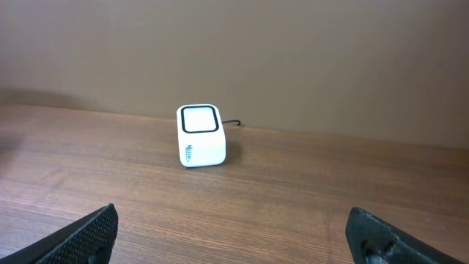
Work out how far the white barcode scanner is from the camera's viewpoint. 46.5 centimeters
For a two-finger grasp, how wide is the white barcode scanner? 9.0 centimeters
